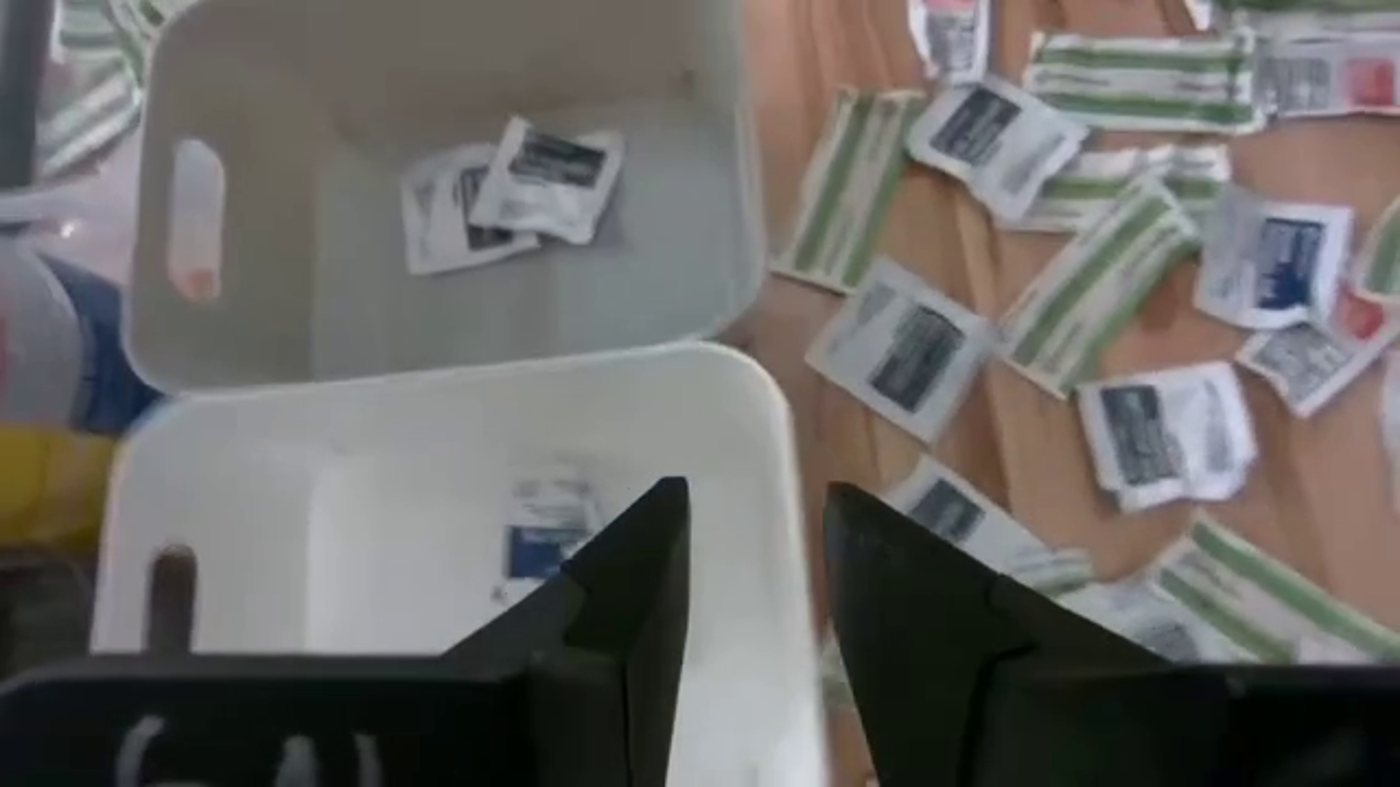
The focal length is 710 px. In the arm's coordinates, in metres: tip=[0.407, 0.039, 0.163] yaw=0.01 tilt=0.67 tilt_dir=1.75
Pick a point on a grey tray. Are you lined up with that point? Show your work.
Grey tray: at (394, 311)
Spot straight below the gripper: (786, 565)
Offset right in the picture ~ -0.156 m
Offset up in the picture ~ 0.108 m
Picture right, in the arm's axes = (cos(yaw), sin(yaw)) = (cos(0.01), sin(0.01)) = (1.000, 0.010)
Picture up, in the arm's axes = (-sin(yaw), cos(yaw)) = (-0.010, 1.000)
Move = offset right * picture right + offset up * picture up = -0.156 * (1.000, 0.010) + 0.108 * (-0.010, 1.000) = (-0.157, 0.106) m
Target = tip + move = (0.407, 0.039) + (-0.157, 0.106) = (0.250, 0.145) m
Length of the move = sqrt((-0.157)**2 + 0.106**2) = 0.189 m
Lined up (within 0.02 m)? 0.189 >= 0.02, so no
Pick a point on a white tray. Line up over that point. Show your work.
White tray: at (438, 571)
Spot straight below the gripper: (786, 565)
Offset right in the picture ~ -0.131 m
Offset up in the picture ~ 0.005 m
Picture right, in the arm's axes = (cos(yaw), sin(yaw)) = (cos(0.01), sin(0.01)) = (1.000, 0.010)
Picture up, in the arm's axes = (-sin(yaw), cos(yaw)) = (-0.010, 1.000)
Move = offset right * picture right + offset up * picture up = -0.131 * (1.000, 0.010) + 0.005 * (-0.010, 1.000) = (-0.131, 0.004) m
Target = tip + move = (0.407, 0.039) + (-0.131, 0.004) = (0.276, 0.043) m
Length of the move = sqrt((-0.131)**2 + 0.004**2) = 0.131 m
Lined up to begin with (within 0.02 m)? 0.131 >= 0.02, so no
